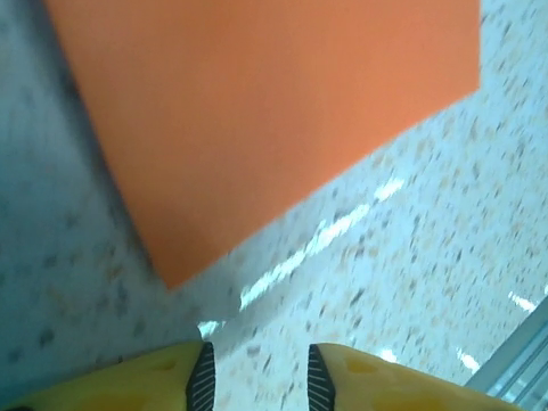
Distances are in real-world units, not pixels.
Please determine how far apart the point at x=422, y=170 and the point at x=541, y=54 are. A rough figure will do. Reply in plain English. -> Close to 6 centimeters.
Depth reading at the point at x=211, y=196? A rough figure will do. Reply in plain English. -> The camera is 8 centimeters from the point at x=211, y=196.
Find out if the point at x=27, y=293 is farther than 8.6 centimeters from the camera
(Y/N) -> N
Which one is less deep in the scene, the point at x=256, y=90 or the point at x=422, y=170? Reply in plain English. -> Closer: the point at x=256, y=90
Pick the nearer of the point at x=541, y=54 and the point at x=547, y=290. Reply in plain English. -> I'd say the point at x=541, y=54.
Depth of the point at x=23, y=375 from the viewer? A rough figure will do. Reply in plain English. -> Estimated at 7 centimeters.
